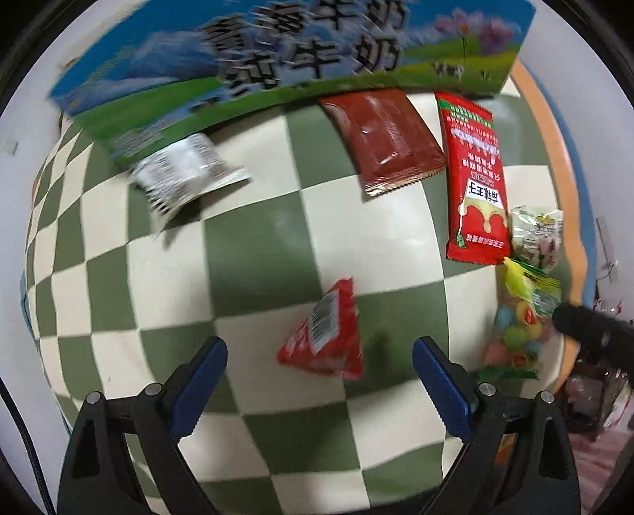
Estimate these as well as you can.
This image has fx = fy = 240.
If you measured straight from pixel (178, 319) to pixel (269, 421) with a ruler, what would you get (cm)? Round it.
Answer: 10
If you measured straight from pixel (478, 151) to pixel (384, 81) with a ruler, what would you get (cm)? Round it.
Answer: 8
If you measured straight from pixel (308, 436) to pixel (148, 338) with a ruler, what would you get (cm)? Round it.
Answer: 14
